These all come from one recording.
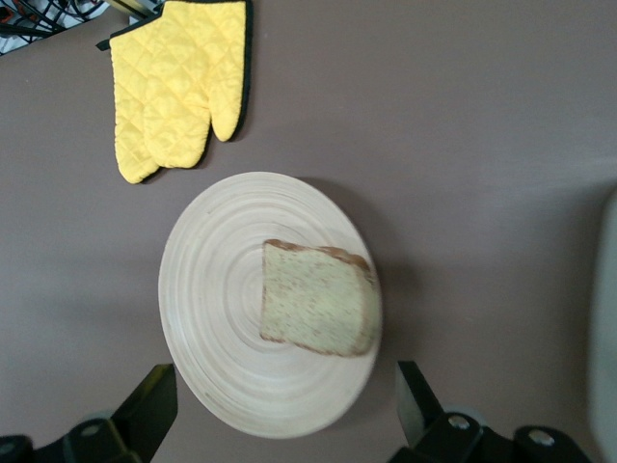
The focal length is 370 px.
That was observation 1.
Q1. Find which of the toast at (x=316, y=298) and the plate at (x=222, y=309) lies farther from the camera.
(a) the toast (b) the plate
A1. b

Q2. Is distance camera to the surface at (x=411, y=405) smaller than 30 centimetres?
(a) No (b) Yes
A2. b

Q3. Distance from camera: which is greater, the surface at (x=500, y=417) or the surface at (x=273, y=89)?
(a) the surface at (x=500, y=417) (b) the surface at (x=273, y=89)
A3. b

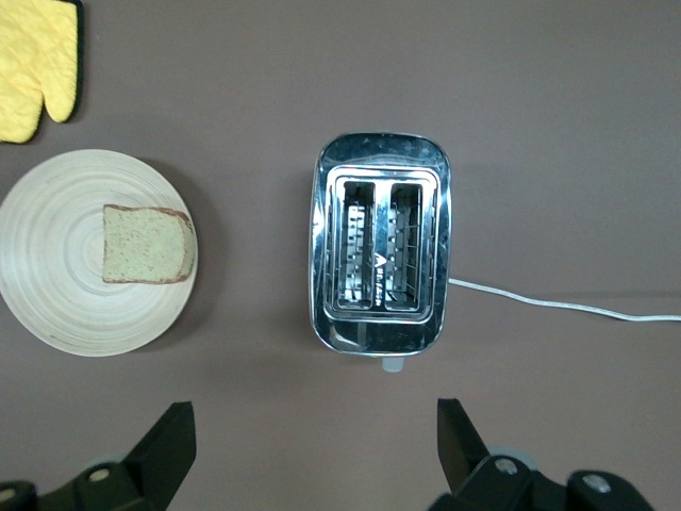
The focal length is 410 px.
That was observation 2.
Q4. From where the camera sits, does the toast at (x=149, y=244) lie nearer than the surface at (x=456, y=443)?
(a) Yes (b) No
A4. b

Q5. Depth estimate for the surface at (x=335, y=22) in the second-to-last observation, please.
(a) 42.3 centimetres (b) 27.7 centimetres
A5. a

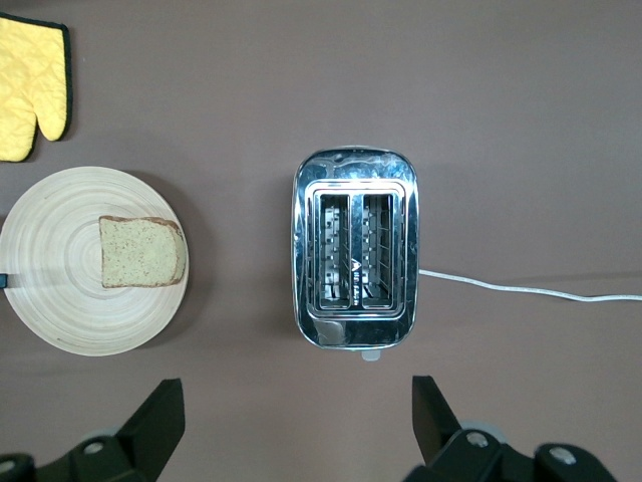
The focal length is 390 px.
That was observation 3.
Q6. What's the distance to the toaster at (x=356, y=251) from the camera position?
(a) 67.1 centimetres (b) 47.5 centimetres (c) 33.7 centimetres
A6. b

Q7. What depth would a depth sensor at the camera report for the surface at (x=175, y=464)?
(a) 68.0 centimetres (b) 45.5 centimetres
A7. a

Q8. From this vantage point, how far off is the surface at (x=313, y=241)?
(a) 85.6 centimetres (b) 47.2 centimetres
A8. b

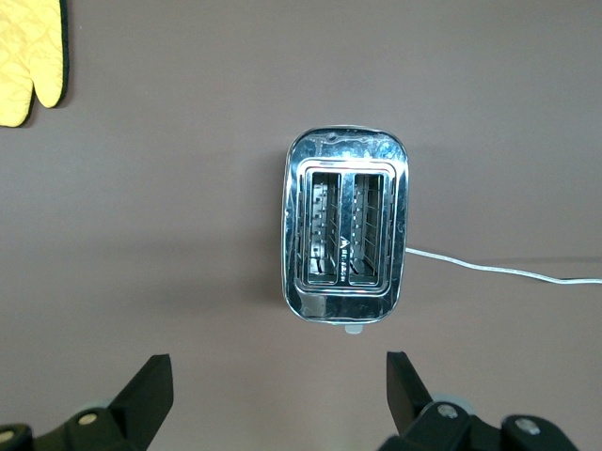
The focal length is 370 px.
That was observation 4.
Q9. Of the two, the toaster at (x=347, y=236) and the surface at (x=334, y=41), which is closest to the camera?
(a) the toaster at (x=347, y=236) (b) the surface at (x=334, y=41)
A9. a

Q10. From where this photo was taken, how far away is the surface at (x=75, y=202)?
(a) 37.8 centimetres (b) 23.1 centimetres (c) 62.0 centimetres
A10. c

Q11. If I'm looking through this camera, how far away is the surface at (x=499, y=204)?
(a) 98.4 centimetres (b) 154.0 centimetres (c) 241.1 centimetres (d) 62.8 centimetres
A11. d

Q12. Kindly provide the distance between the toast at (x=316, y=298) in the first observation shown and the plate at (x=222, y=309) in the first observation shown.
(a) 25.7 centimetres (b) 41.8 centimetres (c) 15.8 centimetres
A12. c

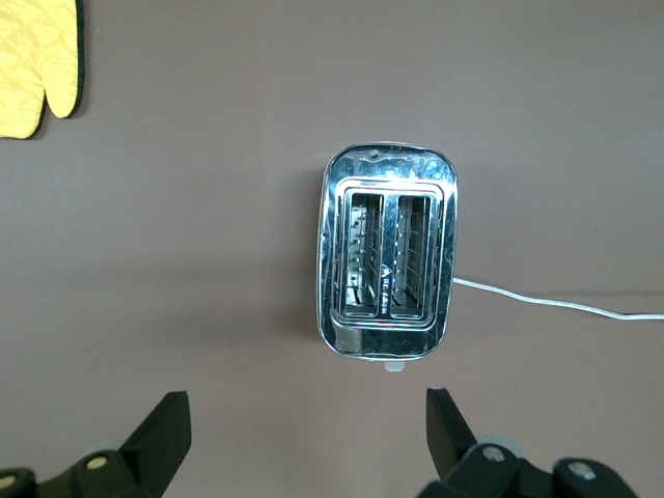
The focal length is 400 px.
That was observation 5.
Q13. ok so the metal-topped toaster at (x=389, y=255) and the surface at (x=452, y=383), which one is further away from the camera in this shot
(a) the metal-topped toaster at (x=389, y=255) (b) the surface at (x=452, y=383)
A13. b

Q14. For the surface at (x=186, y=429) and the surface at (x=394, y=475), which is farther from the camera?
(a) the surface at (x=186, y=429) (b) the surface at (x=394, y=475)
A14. b

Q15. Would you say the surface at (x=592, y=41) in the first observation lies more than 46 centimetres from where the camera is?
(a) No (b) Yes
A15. a

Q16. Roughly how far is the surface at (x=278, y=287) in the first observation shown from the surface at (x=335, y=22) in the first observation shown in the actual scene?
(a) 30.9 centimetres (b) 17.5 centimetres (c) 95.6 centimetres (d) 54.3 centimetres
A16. a

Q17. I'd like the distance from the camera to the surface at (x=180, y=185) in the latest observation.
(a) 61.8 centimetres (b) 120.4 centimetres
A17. a

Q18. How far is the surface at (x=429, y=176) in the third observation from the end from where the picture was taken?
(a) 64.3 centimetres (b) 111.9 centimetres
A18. a

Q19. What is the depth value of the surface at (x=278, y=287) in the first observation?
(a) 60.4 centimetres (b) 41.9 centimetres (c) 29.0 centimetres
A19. b

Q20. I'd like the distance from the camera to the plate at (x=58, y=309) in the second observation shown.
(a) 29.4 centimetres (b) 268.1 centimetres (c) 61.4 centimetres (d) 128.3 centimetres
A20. c

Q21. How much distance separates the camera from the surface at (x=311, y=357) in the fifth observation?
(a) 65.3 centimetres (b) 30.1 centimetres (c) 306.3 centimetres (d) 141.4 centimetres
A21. a

